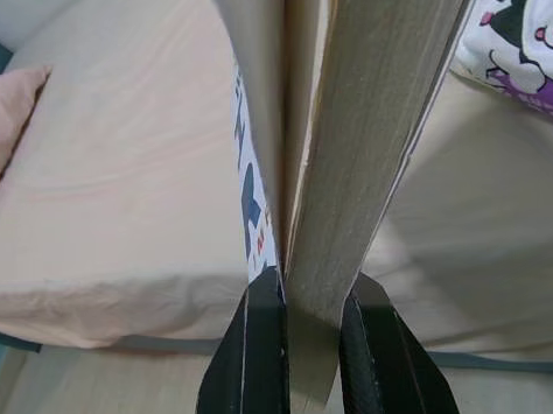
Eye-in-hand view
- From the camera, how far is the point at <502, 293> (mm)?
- 371 millimetres
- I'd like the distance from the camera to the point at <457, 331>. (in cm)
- 43.4 centimetres
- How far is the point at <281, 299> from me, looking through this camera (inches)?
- 3.3 inches
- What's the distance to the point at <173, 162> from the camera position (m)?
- 0.685 metres
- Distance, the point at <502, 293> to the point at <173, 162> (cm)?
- 47.1 centimetres
